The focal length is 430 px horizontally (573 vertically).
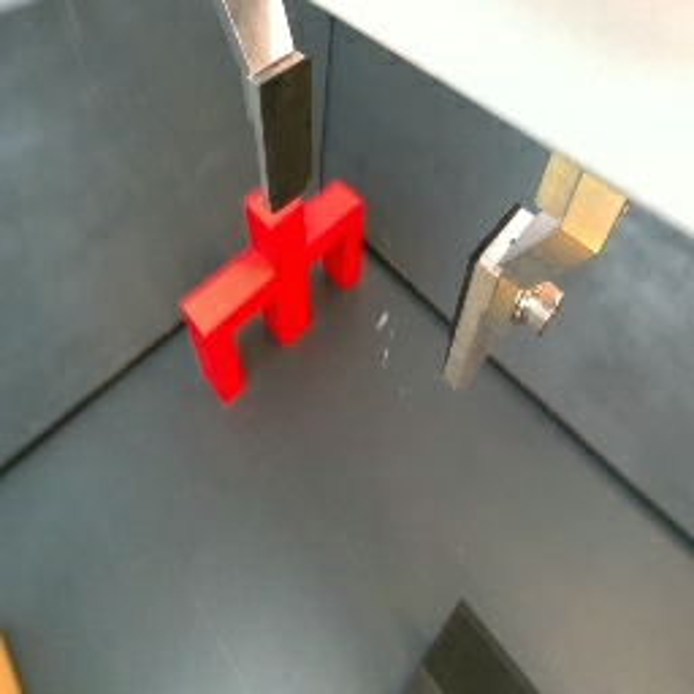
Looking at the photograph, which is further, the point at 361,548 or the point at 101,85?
the point at 101,85

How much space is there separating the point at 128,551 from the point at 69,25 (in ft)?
0.972

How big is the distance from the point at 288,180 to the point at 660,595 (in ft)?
1.015

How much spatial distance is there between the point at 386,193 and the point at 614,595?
300 mm

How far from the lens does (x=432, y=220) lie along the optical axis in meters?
0.383

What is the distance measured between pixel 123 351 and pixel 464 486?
28.1 cm

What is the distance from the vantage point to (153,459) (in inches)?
12.52

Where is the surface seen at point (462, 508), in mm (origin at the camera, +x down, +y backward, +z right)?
(85, -302, 88)

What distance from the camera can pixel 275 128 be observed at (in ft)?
0.418

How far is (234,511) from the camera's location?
30.0cm

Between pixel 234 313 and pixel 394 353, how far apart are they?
0.139m

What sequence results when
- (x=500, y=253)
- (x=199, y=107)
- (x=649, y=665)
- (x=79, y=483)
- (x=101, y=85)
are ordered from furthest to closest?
(x=199, y=107)
(x=101, y=85)
(x=79, y=483)
(x=649, y=665)
(x=500, y=253)

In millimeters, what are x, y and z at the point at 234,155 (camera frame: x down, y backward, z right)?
(-135, -391, -97)

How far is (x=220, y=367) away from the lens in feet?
1.035

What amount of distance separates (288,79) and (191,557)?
0.807 ft

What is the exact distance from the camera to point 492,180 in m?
0.357

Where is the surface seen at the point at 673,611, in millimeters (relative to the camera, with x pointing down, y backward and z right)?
(126, -271, 215)

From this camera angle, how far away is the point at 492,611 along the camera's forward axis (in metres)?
0.271

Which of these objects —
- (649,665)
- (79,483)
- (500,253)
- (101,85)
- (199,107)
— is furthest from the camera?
(199,107)

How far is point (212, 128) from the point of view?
38.0cm

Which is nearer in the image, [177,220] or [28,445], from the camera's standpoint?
[28,445]

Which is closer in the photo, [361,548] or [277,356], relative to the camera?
[361,548]

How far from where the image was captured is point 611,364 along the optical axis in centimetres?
30.9
